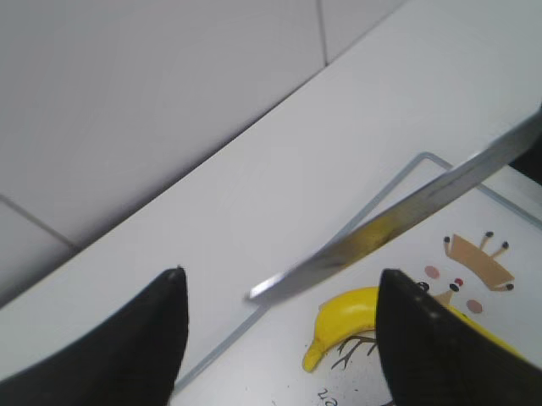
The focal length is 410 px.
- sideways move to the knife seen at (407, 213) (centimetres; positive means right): 13
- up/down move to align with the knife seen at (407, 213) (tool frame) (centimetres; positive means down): 10
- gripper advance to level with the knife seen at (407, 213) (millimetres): 287
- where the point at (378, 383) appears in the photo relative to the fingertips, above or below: below
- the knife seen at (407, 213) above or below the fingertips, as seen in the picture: above
